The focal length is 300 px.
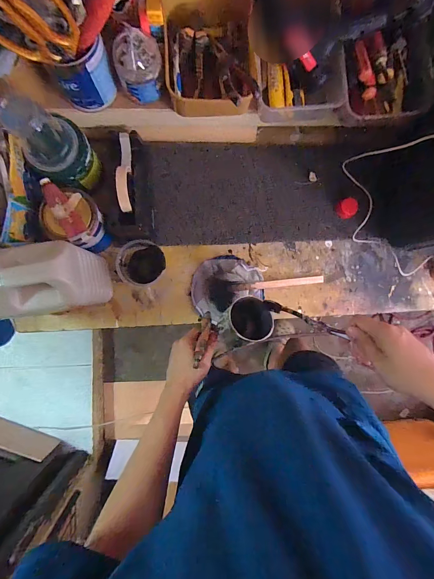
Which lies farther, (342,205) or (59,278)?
(342,205)

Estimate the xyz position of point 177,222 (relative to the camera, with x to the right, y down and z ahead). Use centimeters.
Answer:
(-8.9, -15.0, 66.7)

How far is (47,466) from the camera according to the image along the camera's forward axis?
3.485 ft

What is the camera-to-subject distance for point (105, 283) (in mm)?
620

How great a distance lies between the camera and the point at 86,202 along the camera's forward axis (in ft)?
1.794

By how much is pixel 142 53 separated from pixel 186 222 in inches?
12.00

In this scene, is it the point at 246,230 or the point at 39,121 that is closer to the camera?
the point at 39,121

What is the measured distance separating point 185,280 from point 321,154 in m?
0.413

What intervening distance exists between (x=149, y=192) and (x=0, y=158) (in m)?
0.262

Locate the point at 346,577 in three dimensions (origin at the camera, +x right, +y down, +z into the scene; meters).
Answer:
(0.087, 0.195, 0.200)

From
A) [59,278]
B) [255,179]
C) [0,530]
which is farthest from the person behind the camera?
[0,530]

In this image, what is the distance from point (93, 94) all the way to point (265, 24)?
305 millimetres

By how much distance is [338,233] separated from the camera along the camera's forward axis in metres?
0.693

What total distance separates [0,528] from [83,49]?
1.252 metres

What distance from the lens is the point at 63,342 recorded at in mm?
1308

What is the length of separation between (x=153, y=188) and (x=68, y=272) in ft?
0.966

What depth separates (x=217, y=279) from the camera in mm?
665

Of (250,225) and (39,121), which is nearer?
(39,121)

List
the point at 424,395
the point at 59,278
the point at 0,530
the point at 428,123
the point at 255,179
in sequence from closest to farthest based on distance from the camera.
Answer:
the point at 424,395, the point at 59,278, the point at 428,123, the point at 255,179, the point at 0,530

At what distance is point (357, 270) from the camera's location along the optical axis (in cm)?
69.9

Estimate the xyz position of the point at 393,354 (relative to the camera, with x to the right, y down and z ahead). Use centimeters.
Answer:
(20.9, 7.7, 35.1)

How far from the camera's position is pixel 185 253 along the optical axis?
0.674m

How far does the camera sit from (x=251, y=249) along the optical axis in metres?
0.687
